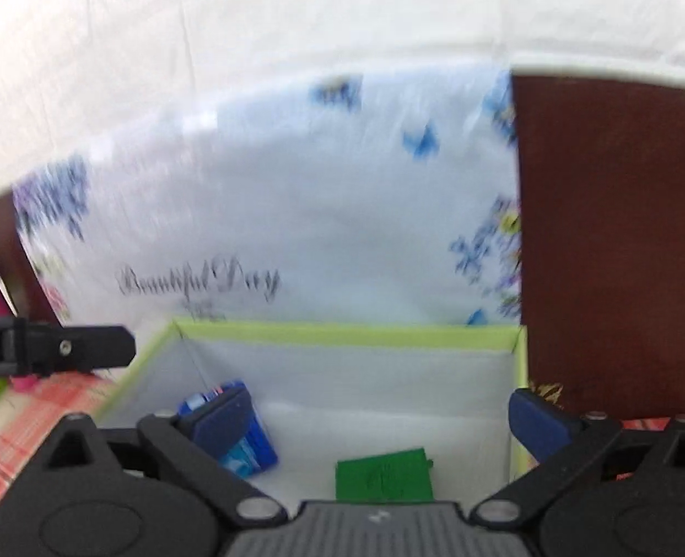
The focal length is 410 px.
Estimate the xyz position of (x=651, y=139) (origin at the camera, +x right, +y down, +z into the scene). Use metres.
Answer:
(0.166, -0.078, 0.167)

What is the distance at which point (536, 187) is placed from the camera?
20.2cm

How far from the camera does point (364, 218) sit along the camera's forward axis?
24.1 cm

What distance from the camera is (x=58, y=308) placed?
39.6 cm

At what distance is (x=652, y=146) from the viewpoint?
16.8 centimetres

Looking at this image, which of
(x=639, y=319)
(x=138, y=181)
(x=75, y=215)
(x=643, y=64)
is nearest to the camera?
(x=643, y=64)

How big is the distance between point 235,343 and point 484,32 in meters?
0.280

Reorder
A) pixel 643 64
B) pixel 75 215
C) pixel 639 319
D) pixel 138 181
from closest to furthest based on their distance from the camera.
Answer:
pixel 643 64 → pixel 639 319 → pixel 138 181 → pixel 75 215

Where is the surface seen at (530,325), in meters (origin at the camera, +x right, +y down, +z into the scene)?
(0.120, 0.030, 0.242)

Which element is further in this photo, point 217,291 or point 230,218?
point 217,291

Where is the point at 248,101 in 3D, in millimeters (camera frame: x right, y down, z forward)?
(-59, -108, 232)

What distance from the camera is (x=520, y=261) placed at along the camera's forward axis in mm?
225

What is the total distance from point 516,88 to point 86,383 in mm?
539

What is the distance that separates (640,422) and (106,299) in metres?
0.484

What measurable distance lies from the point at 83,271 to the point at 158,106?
7.22 inches

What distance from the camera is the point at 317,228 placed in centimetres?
25.3

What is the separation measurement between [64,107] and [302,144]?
0.864 ft

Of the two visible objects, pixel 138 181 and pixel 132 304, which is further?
pixel 132 304

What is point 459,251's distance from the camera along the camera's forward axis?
0.233 metres

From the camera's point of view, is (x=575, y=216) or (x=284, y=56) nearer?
(x=575, y=216)

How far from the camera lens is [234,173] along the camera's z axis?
0.827ft

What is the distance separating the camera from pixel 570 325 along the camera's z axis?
0.232 metres

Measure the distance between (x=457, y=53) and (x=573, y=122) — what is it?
0.076m
